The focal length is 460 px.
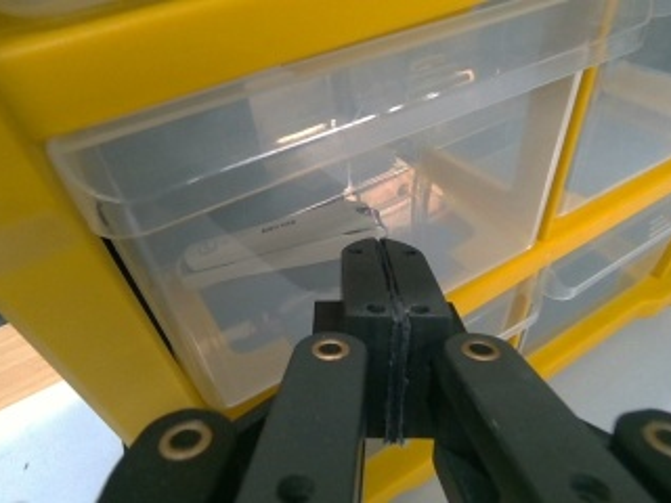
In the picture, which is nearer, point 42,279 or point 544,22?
point 42,279

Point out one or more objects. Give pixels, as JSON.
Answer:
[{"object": "drawer", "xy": [305, 221]}]

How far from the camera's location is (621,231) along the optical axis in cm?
17.3

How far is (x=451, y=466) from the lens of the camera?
0.07 m

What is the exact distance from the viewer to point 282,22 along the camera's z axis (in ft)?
0.21

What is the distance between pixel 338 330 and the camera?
89 millimetres

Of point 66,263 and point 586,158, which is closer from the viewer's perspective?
point 66,263

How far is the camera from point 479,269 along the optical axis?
14.0 cm

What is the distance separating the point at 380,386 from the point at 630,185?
0.463ft

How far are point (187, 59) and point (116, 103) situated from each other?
0.01 metres

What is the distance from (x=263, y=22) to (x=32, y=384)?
32.1cm

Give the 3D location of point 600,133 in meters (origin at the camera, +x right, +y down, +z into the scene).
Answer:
(0.084, -0.037, 0.144)

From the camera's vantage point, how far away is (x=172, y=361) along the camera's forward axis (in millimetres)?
95

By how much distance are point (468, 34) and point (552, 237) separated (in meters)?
0.09

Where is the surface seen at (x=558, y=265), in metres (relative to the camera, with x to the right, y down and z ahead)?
(0.080, 0.005, 0.165)

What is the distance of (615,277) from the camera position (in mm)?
236

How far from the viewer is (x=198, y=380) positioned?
0.09 meters

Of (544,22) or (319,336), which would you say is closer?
(319,336)
